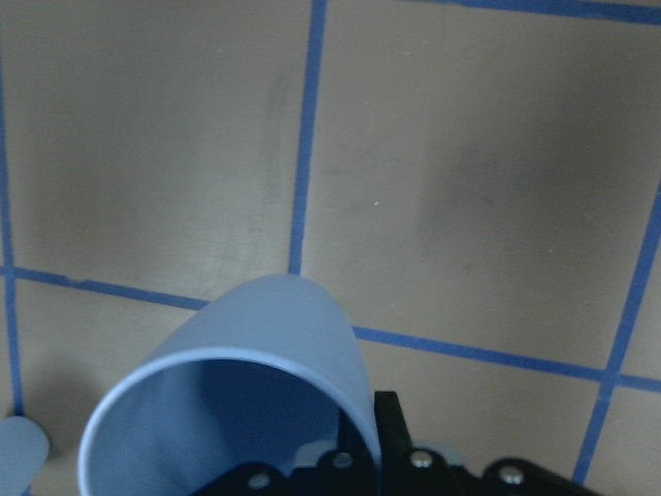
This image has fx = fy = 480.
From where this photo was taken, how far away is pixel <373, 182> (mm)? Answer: 334 millimetres
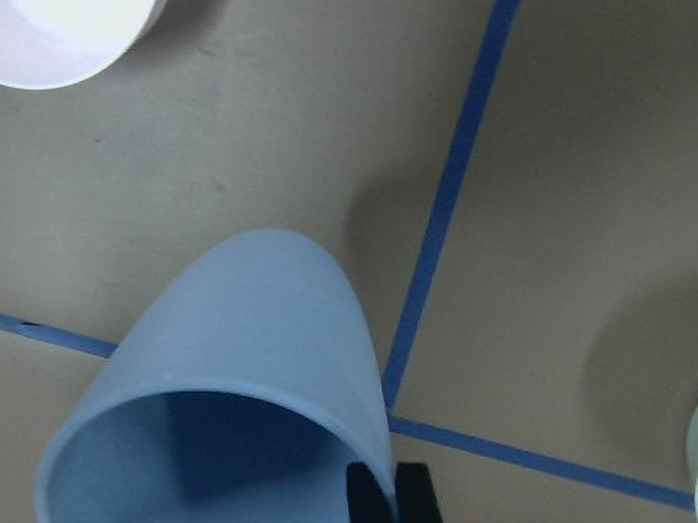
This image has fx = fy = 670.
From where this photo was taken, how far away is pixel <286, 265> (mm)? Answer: 181 millimetres
